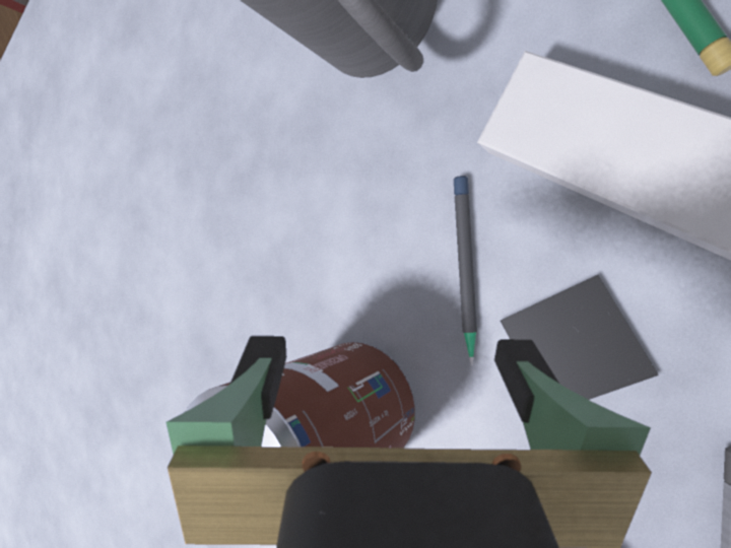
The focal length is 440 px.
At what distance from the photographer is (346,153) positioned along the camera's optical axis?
10.59 inches

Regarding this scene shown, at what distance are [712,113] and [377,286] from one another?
0.171 meters

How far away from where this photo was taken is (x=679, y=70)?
7.46 inches

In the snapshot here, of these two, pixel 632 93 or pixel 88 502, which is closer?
pixel 632 93

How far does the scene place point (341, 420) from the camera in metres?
0.188

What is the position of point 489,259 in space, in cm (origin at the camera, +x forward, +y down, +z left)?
(23.1, -0.8, -6.5)

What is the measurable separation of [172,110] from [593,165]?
0.304 metres

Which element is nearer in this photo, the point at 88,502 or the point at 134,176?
the point at 134,176

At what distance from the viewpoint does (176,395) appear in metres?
0.352

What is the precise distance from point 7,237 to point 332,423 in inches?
18.87

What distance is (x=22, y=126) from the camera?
44.7 centimetres

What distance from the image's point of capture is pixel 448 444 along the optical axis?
245 mm

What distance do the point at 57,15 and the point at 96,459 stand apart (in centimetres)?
41.5

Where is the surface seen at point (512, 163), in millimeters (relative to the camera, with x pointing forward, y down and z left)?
(223, -56, -75)

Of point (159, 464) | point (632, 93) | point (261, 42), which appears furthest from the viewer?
point (159, 464)

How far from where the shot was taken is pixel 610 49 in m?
0.201

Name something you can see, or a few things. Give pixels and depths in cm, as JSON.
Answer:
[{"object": "pen", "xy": [465, 262], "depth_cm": 22.9}, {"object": "block", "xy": [618, 147], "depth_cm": 17.8}, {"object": "tile", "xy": [584, 339], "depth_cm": 20.8}]

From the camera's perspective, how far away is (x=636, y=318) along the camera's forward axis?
7.89 inches
